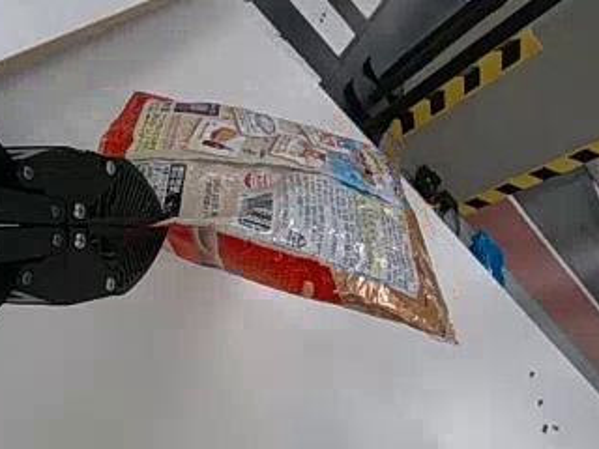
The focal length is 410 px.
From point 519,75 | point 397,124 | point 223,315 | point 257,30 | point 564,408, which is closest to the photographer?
point 223,315

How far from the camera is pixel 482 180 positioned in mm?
2257

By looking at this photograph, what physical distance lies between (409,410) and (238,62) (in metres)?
0.437

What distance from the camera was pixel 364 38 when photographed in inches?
103.12

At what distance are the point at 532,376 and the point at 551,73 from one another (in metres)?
1.665

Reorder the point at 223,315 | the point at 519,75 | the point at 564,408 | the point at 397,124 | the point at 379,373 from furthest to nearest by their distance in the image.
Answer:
the point at 397,124 > the point at 519,75 > the point at 564,408 > the point at 379,373 > the point at 223,315

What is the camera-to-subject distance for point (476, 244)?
229.6 cm

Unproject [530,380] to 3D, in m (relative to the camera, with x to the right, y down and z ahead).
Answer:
(0.355, 0.241, 0.633)

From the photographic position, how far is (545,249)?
11.090 ft

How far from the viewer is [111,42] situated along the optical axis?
13.80 inches

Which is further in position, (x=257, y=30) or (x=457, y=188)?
(x=457, y=188)

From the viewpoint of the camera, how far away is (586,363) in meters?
2.919

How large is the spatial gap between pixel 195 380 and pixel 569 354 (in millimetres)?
3175

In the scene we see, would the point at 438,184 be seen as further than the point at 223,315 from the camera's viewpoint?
Yes

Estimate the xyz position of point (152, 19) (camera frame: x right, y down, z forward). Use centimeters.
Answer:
(-14.5, -20.3, 39.4)

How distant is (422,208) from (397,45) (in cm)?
273.5

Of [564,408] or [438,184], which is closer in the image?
[564,408]

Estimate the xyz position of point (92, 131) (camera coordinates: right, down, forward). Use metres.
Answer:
(-0.161, -0.072, 0.309)

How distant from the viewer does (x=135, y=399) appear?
0.280 metres

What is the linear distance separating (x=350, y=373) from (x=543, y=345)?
1.532ft

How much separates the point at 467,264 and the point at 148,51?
53.2cm

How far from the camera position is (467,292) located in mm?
611

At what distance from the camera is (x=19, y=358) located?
24.5 centimetres
